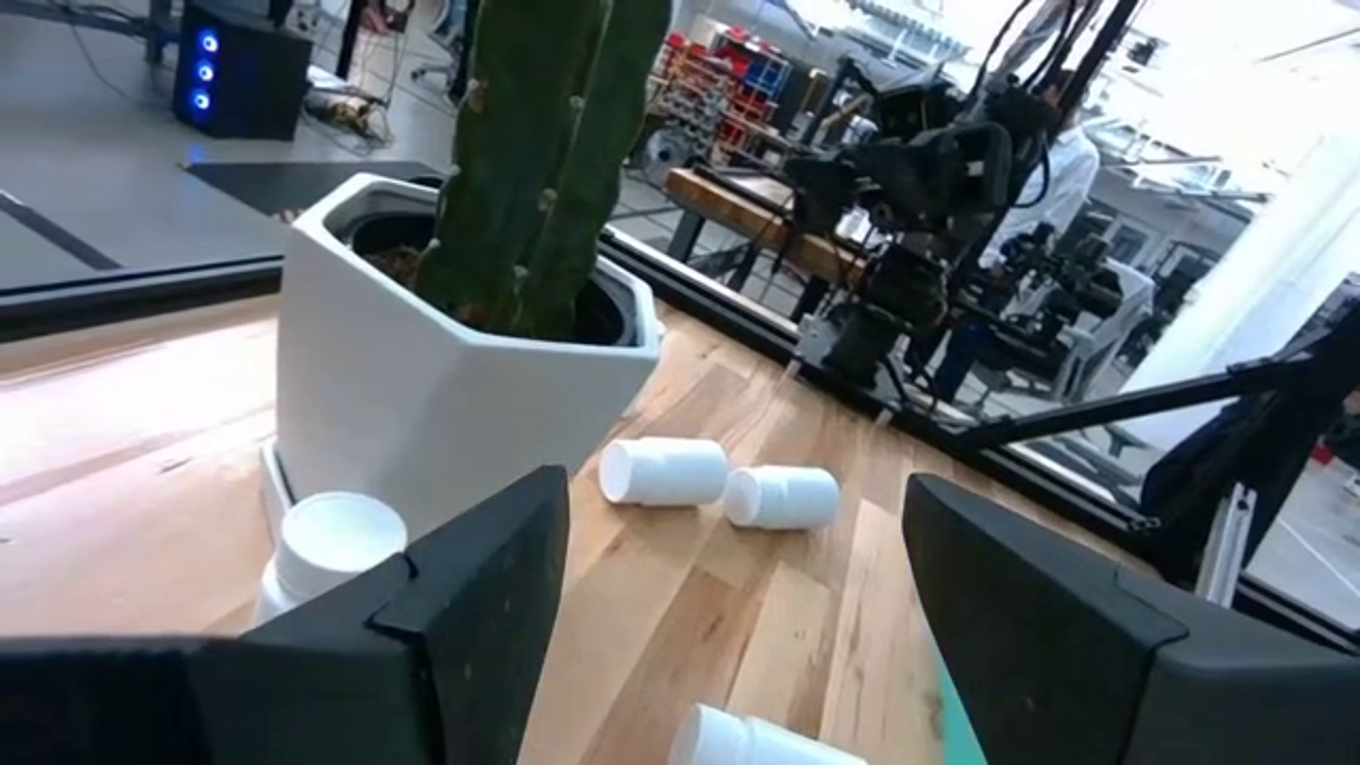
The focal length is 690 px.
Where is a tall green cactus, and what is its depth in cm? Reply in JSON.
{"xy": [564, 52], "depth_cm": 20.9}
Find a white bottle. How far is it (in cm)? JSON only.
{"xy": [744, 734], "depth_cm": 24.8}
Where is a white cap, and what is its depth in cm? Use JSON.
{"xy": [343, 534], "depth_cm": 20.6}
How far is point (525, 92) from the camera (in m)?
0.21
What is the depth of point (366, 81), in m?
4.24
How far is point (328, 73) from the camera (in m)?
3.90
